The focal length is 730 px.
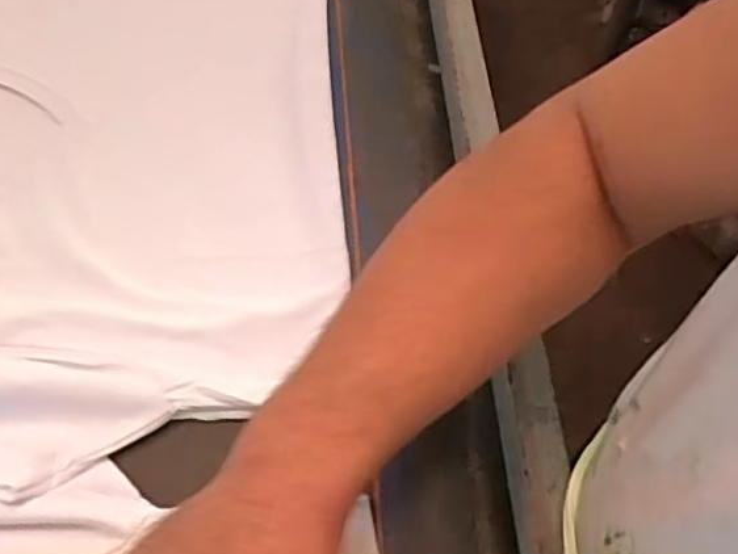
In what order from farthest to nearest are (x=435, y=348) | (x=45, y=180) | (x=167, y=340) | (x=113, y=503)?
(x=45, y=180), (x=167, y=340), (x=113, y=503), (x=435, y=348)

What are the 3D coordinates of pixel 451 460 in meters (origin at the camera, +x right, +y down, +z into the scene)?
(0.054, 0.122, 0.505)

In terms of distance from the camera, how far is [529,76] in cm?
179.2

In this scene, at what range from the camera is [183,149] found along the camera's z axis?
575 mm

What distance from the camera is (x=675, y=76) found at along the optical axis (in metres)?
0.33

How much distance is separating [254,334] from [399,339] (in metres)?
0.20

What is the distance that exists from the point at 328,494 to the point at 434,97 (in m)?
0.45

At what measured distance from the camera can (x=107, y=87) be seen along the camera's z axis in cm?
60.1

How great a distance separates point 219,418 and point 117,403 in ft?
0.22

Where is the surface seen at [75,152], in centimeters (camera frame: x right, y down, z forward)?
(-23.8, -10.0, 57.7)

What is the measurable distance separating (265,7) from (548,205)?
0.41 meters

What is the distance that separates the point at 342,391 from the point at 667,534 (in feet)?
0.53

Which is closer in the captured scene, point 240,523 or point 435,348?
point 240,523

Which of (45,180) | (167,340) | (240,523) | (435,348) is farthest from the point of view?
(45,180)

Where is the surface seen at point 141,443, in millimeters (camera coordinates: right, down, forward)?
(-149, 108, 479)

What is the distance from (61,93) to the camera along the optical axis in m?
0.60

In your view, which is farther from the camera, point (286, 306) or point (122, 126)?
point (122, 126)

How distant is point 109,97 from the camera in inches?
23.61

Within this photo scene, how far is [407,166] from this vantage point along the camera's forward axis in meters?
0.60

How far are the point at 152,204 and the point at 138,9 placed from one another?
20.5cm

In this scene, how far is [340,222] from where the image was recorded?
0.55m

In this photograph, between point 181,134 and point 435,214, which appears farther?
point 181,134

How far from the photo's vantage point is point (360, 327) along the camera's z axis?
1.118 feet
